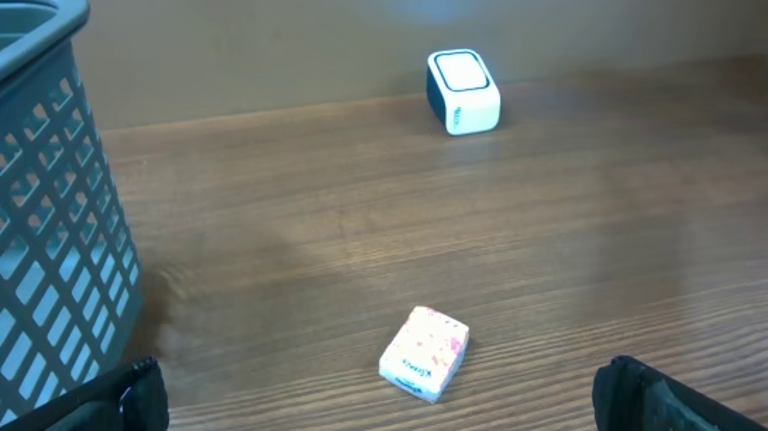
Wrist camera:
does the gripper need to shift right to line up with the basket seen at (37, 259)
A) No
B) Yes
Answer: A
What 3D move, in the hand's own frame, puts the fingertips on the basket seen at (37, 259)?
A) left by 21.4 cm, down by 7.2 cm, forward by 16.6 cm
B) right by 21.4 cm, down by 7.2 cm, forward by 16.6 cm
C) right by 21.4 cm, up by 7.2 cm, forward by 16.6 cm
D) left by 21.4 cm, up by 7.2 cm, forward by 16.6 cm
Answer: A
